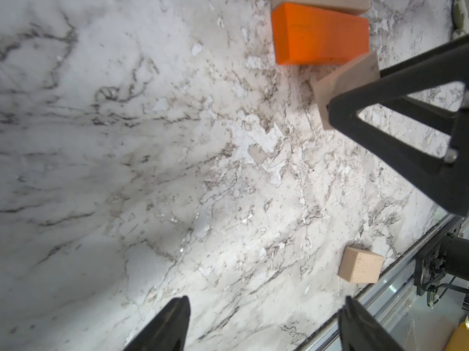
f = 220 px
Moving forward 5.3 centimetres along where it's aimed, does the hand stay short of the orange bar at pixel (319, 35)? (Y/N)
Y
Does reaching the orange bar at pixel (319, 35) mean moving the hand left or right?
right
